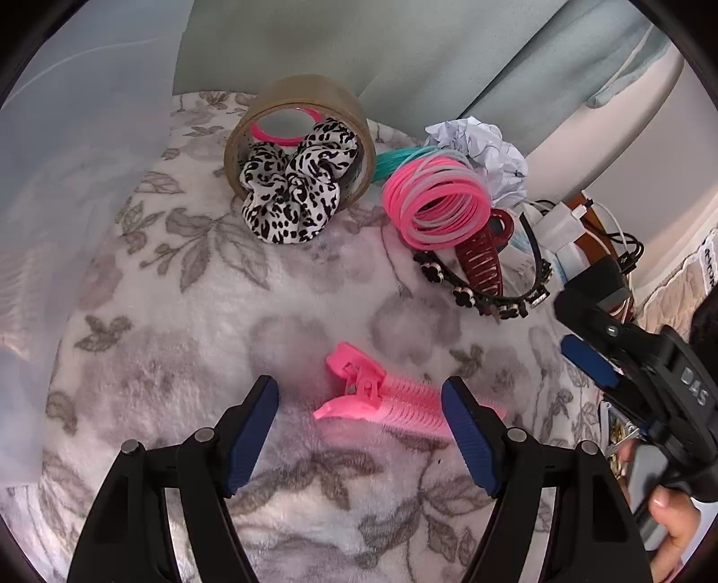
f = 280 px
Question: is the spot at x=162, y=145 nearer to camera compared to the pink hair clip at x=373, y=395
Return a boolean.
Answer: false

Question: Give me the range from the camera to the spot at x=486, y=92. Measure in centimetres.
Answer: Around 19.5 centimetres.

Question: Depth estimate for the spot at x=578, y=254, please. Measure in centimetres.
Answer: It's about 22.4 centimetres away.

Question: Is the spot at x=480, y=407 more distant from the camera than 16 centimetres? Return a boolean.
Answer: false

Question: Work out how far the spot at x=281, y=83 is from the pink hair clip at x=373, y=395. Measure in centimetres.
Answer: Approximately 17.2 centimetres.

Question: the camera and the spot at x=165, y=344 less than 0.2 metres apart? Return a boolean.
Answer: true

